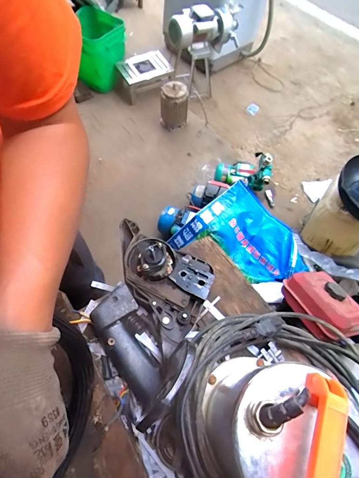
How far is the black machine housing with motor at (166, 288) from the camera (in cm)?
46.2
